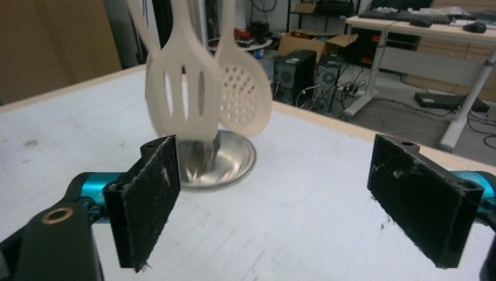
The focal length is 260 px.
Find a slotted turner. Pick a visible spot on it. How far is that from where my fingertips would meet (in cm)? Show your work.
Where the fingertips would meet: at (268, 154), depth ≈ 11.2 cm
Slotted turner: at (183, 108), depth ≈ 26.7 cm
Forward = object depth - fingertip depth = 26.7 - 11.2 = 15.5 cm
Right of the fingertips ≈ -7.7 cm
Down from the fingertips ≈ -4.0 cm
Straight-line distance = √(forward² + right² + down²) = √(15.5² + (-7.7)² + (-4.0)²) = 17.8 cm
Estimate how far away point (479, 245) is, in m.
0.258
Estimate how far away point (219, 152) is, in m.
0.382
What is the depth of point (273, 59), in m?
2.868
